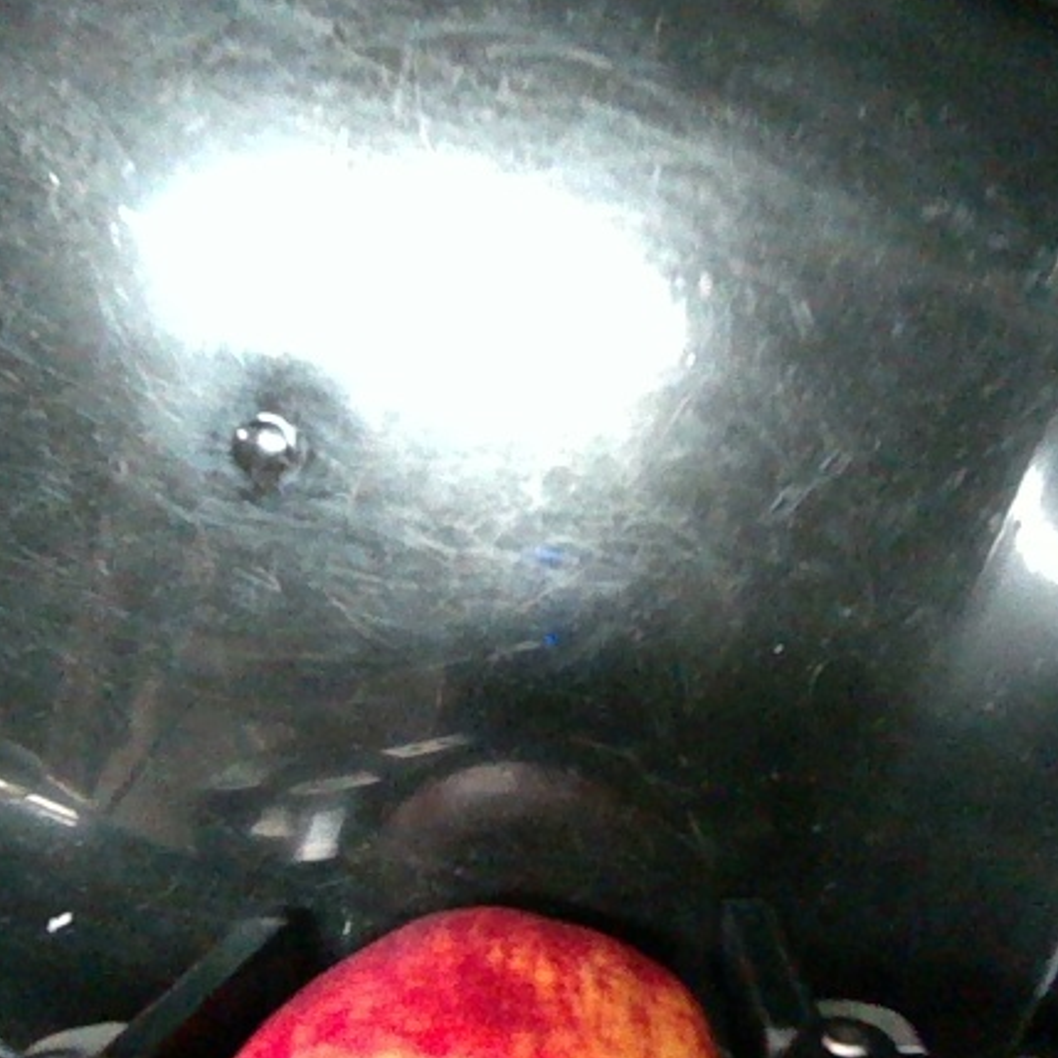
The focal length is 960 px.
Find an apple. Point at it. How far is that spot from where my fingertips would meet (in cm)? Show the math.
Where the fingertips would meet: pixel (510, 941), depth ≈ 16.4 cm
Apple: pixel (489, 1032), depth ≈ 11.0 cm
Ahead = object depth - fingertip depth = 11.0 - 16.4 = -5.4 cm
Right of the fingertips ≈ 0.1 cm
Down from the fingertips ≈ -1.0 cm
Total distance = √(ahead² + right² + down²) = √((-5.4)² + 0.1² + (-1.0)²) = 5.5 cm
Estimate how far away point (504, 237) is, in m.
0.143
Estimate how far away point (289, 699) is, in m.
0.149
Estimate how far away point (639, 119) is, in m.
0.141
